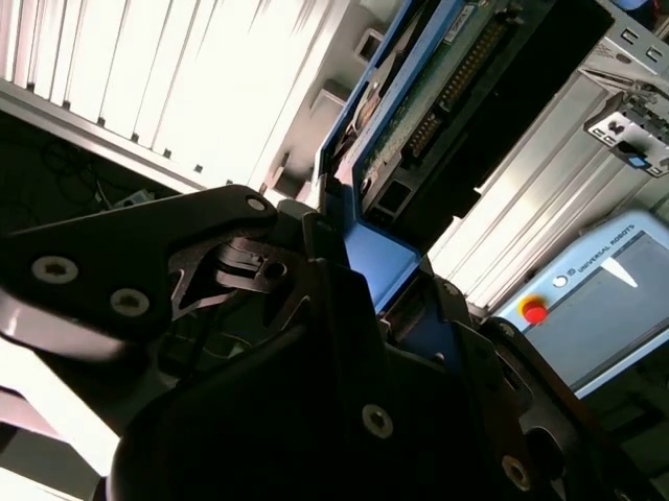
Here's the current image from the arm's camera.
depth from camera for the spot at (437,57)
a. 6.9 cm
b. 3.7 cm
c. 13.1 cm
c.

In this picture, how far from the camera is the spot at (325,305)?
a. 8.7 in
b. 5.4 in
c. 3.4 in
c.

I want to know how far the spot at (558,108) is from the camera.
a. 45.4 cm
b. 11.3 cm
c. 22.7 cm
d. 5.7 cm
a.

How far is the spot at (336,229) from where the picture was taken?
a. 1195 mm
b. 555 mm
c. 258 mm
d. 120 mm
d.

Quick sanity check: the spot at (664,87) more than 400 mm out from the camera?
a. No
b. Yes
a.

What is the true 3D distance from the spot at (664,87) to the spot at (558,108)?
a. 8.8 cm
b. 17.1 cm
b.

